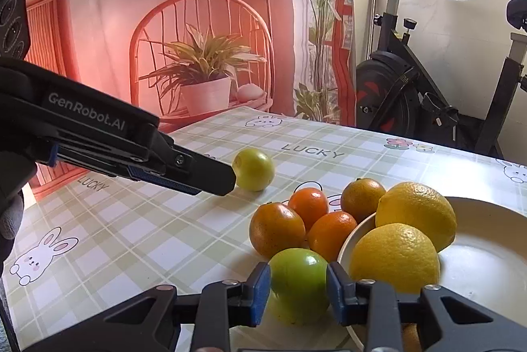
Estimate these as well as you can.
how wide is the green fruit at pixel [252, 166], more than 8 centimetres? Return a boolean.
False
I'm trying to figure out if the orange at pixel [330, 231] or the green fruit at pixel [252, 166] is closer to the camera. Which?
Should be the orange.
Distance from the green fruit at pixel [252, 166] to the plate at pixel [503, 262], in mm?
About 253 millimetres.
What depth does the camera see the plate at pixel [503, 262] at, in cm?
19.6 centimetres, roughly.
